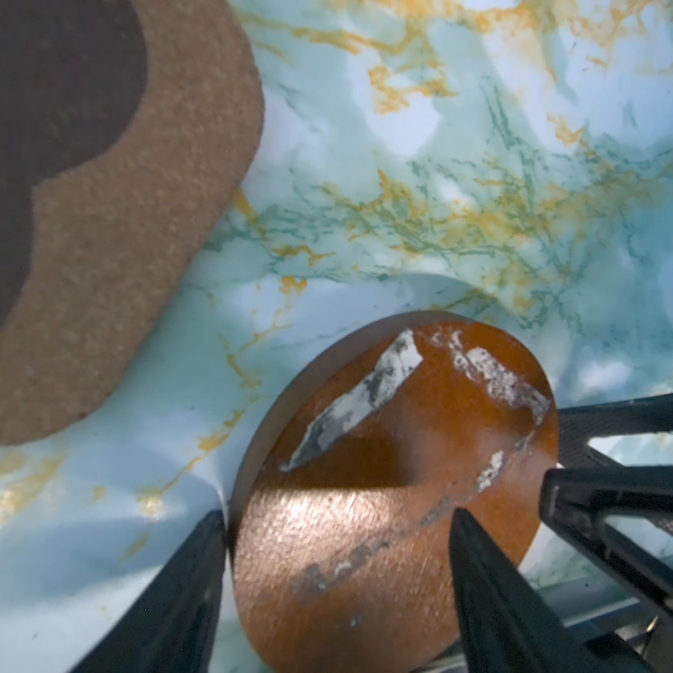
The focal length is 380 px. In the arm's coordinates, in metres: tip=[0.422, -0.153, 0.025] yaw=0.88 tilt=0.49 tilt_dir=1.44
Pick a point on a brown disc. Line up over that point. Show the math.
Brown disc: at (386, 466)
Spot straight below the gripper: (331, 528)
Error right in the image ≈ 0.015 m
Error up in the image ≈ 0.013 m
Image right, in the arm's axes = (cos(yaw), sin(yaw)) = (cos(0.88), sin(0.88)) = (0.637, 0.771)
Image up, in the arm's axes = (-sin(yaw), cos(yaw)) = (-0.771, 0.637)
Move = error right × image right + error up × image up = 0.015 × (0.637, 0.771) + 0.013 × (-0.771, 0.637) = (0.000, 0.020) m
Target = tip + move = (0.422, -0.153) + (0.000, 0.020) = (0.422, -0.133) m
Distance to move = √(0.000² + 0.020²) = 0.02000 m
Lined up already (within 0.02 m)? 0.02000 ≥ 0.02, so no
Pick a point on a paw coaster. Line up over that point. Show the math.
Paw coaster: at (123, 262)
Spot straight below the gripper: (331, 528)
Error right in the image ≈ -0.039 m
Error up in the image ≈ 0.063 m
Image right, in the arm's axes = (cos(yaw), sin(yaw)) = (cos(0.88), sin(0.88)) = (0.637, 0.771)
Image up, in the arm's axes = (-sin(yaw), cos(yaw)) = (-0.771, 0.637)
Move = error right × image right + error up × image up = -0.039 × (0.637, 0.771) + 0.063 × (-0.771, 0.637) = (-0.073, 0.010) m
Target = tip + move = (0.422, -0.153) + (-0.073, 0.010) = (0.349, -0.143) m
Distance to move = √((-0.073)² + 0.010²) = 0.074 m
Lined up already (within 0.02 m)? 0.074 ≥ 0.02, so no
